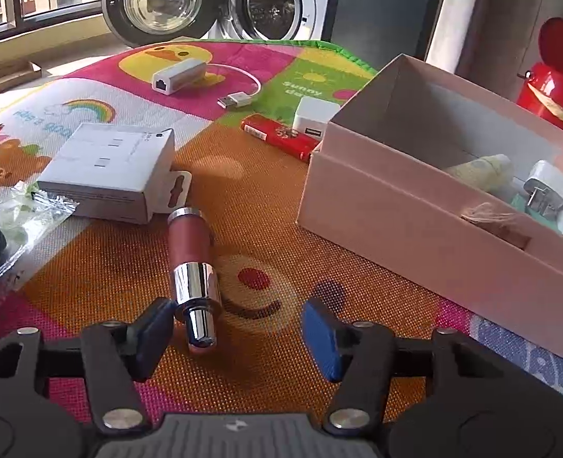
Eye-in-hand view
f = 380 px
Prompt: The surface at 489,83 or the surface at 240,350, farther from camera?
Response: The more distant is the surface at 489,83.

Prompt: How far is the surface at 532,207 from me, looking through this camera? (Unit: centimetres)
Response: The camera is 28.9 centimetres from the surface at 532,207.

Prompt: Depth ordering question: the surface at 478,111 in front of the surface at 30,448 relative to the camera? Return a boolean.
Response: False

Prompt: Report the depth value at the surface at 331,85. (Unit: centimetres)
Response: Its depth is about 39.7 centimetres.

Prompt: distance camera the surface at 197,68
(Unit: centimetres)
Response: It's 34.8 centimetres away.

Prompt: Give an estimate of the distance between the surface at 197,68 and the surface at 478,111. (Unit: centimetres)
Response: Somewhere around 27.1 centimetres.

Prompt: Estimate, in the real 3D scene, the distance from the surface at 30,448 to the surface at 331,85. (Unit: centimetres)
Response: That's roughly 41.3 centimetres.

